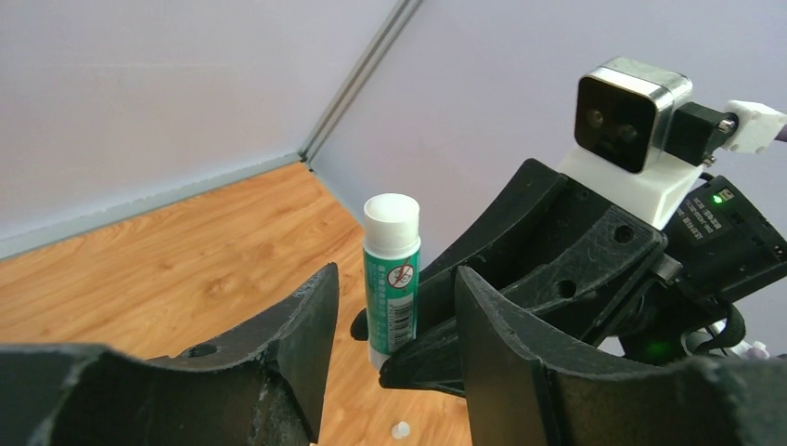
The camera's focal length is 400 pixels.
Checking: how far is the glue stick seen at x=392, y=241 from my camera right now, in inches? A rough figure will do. It's roughly 5 inches from the lens.
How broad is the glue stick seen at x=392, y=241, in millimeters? That'd be about 18 millimeters.
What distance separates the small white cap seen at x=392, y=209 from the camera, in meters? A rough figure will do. The depth is 0.13 meters.
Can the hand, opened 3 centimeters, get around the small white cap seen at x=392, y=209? yep
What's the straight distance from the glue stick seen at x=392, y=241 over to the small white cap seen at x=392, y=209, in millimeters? Approximately 10 millimeters.
